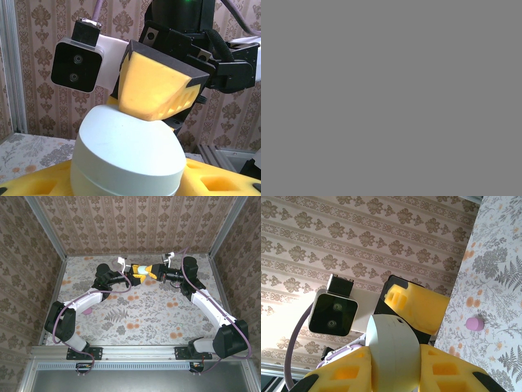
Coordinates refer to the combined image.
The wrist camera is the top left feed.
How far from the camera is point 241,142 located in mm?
727

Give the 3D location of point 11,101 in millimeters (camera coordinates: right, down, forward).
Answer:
(-459, 12, 697)

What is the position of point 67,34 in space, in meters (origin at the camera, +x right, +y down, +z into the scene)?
(-0.218, -0.220, 0.634)

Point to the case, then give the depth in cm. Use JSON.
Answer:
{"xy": [126, 159], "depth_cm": 6.1}

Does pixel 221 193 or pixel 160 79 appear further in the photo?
pixel 160 79

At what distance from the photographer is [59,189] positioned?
0.214 ft

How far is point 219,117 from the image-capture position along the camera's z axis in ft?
2.291

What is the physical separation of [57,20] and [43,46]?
0.348 feet

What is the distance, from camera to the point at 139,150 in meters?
0.066

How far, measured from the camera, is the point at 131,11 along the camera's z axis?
601mm

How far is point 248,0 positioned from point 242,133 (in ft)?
1.513

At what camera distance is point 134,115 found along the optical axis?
87 millimetres

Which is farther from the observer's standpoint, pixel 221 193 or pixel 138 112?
pixel 138 112

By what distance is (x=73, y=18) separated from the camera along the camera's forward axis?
0.616 m

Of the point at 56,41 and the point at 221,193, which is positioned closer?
the point at 221,193

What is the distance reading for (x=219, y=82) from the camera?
22.8cm

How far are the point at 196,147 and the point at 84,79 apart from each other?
676 millimetres

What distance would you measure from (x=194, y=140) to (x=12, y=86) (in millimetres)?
731
